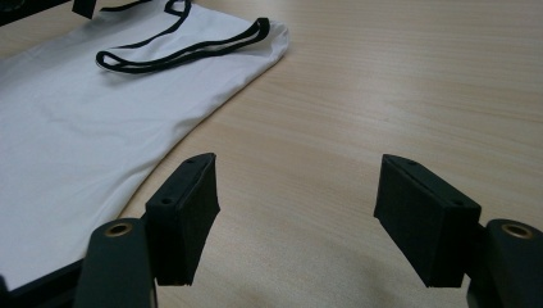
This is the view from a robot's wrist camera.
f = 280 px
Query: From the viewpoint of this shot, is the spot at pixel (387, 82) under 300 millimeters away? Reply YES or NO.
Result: YES
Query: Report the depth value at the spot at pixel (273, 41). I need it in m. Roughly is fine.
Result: About 0.27 meters.
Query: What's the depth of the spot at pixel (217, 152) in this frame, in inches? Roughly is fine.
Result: Its depth is about 7 inches.
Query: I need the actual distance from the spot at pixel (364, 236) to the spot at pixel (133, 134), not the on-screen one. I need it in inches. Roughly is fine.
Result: I'd say 7 inches.
